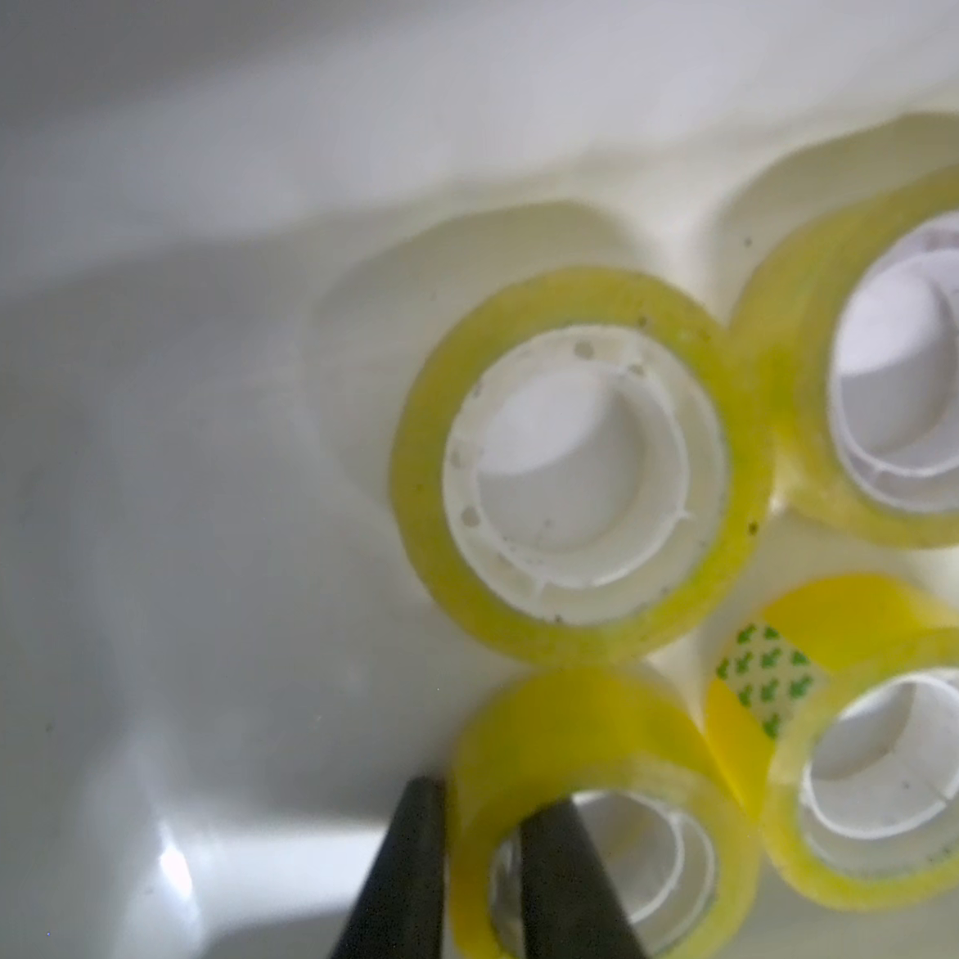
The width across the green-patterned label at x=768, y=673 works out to 13 mm.
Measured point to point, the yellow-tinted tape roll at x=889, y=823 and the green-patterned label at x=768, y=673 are 33 mm apart.
